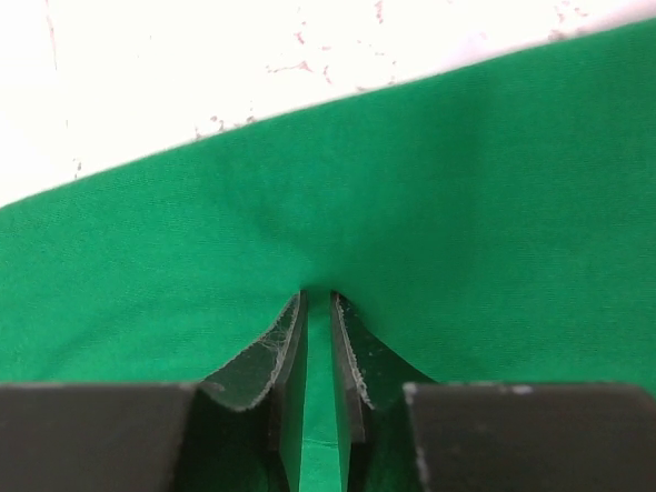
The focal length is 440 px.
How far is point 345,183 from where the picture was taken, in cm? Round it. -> 14
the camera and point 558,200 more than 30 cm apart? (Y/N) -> N
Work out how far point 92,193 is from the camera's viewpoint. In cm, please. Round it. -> 16
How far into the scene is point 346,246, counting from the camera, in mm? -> 145
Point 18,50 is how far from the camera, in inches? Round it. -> 6
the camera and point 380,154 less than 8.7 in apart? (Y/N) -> Y
